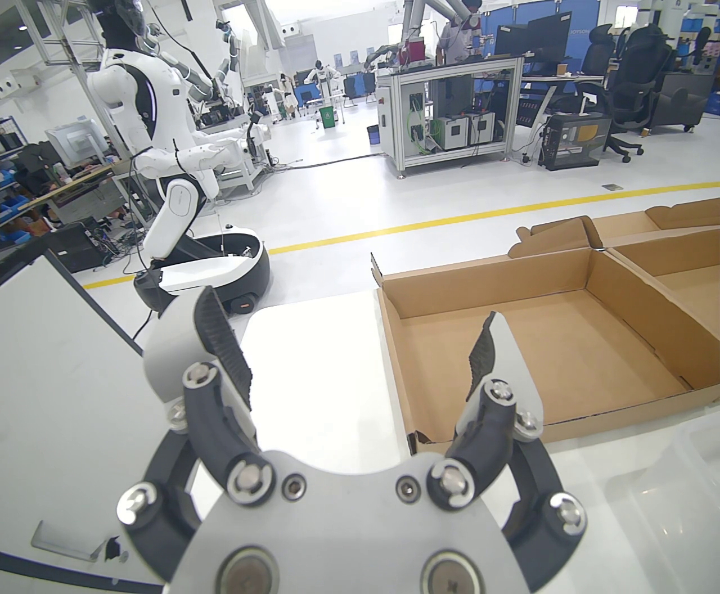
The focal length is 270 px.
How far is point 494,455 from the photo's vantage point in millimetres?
66

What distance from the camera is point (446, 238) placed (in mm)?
1884

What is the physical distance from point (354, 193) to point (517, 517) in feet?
9.706

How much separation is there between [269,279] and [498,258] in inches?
61.09

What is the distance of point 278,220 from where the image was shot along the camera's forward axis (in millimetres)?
2627

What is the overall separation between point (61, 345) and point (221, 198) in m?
3.623

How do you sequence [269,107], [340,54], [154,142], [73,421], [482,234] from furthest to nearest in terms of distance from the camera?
[269,107]
[340,54]
[482,234]
[154,142]
[73,421]

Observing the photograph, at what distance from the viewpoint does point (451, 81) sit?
273.6cm

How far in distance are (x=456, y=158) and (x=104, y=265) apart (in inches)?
151.63

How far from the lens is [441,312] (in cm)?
41.1

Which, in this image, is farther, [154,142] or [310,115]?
[310,115]

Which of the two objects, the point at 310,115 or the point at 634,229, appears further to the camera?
the point at 310,115

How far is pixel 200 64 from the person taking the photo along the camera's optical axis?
9.393ft

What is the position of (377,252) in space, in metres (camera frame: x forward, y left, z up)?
(1.895, -0.199, 0.338)

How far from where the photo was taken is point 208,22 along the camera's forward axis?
338.2 centimetres

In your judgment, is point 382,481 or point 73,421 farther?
point 73,421

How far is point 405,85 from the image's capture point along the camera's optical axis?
2.453m

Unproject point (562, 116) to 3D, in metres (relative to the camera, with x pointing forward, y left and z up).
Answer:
(2.436, -2.079, 1.797)

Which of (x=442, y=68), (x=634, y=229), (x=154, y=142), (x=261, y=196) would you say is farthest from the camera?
(x=261, y=196)

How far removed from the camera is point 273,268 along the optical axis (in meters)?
1.987

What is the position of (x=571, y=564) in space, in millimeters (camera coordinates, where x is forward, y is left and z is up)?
(183, -173, -205)

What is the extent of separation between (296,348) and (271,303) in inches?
52.10

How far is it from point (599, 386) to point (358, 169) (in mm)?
3494
